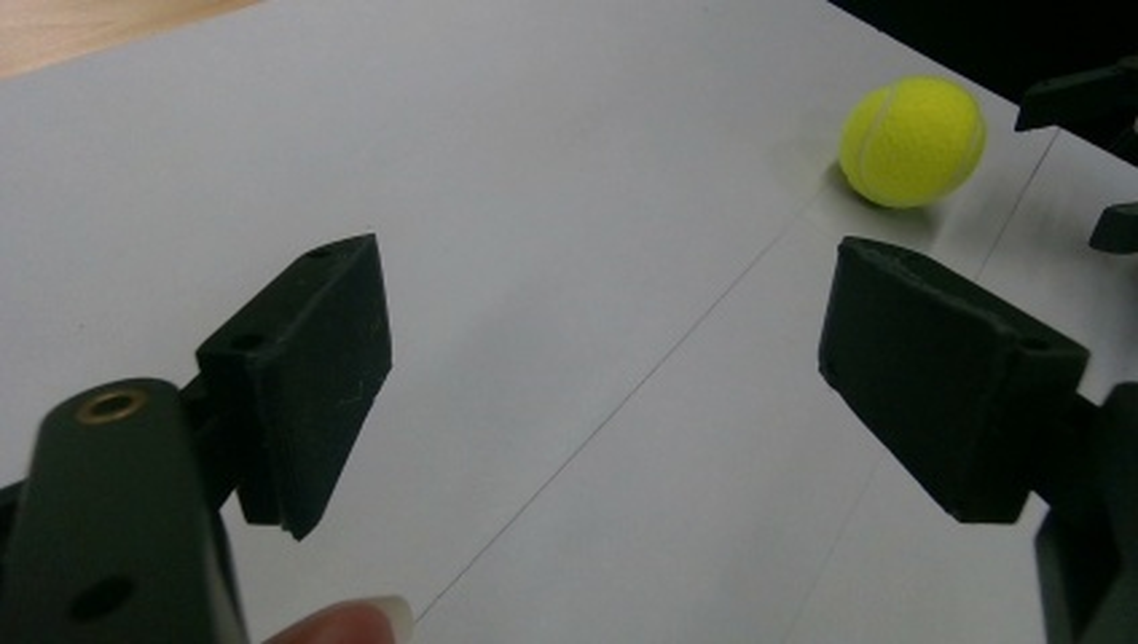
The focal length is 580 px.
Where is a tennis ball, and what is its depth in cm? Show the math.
Location: (913, 132)
Endpoints: (912, 76), (912, 205)
Apparent span = 205 - 76 = 129 px
Physical span ~ 6.4 cm
Depth = focal length * physical span / apparent span = 580 * 6.4 / 129 = 28.8 cm
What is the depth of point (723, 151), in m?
0.330
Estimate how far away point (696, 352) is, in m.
0.249
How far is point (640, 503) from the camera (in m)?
0.208
